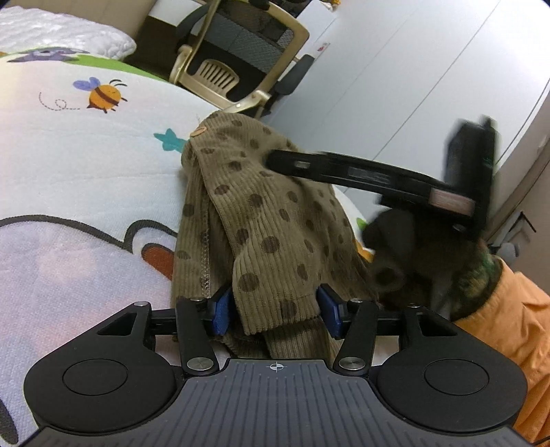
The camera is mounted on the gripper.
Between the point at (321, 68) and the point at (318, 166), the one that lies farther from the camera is the point at (321, 68).
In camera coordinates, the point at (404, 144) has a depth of 33.4 in.
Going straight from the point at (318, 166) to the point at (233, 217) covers 2.7 in.
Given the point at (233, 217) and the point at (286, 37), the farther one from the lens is the point at (286, 37).
